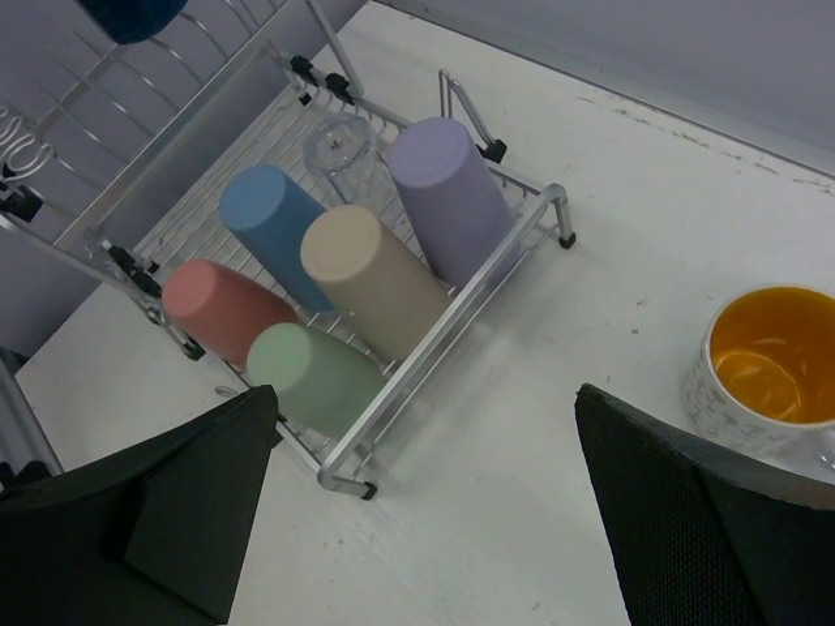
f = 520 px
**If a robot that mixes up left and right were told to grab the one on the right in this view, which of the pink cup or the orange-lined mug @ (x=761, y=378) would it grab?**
the pink cup

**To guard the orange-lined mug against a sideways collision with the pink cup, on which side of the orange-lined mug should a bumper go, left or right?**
left

